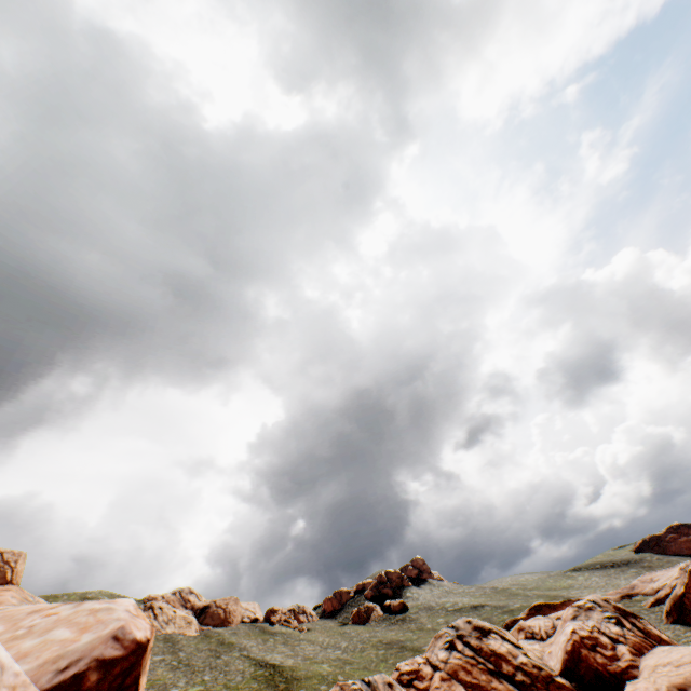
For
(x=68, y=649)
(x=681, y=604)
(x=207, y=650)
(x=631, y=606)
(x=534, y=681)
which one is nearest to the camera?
(x=68, y=649)

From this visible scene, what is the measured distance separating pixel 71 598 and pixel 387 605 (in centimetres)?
7076

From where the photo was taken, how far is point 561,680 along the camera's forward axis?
3181 centimetres

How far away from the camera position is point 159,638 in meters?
62.7

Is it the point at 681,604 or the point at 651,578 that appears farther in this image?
the point at 651,578

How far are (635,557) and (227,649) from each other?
86.3 meters

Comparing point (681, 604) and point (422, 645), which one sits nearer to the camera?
point (681, 604)

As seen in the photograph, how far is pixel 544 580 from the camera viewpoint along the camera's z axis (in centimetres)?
7994

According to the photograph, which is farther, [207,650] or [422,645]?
[207,650]

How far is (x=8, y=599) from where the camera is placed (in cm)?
1460

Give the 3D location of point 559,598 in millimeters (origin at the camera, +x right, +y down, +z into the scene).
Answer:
(39506, 46671, 63688)

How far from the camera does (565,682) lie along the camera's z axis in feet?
104

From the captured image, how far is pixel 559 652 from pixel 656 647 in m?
8.75

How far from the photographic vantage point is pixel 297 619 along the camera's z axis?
7731cm

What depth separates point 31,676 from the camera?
27.5ft

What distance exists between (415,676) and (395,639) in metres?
30.5

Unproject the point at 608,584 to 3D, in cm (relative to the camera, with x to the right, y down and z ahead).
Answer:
(5065, 4607, 6656)

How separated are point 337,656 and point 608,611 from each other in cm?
3941

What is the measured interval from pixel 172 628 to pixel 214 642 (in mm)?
12937

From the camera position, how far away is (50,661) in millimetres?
8781

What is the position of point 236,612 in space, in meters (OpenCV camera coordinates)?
(-23.40, 57.62, 74.50)

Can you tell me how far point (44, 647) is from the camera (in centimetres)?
923

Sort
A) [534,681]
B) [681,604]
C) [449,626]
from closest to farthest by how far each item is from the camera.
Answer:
[534,681] < [449,626] < [681,604]
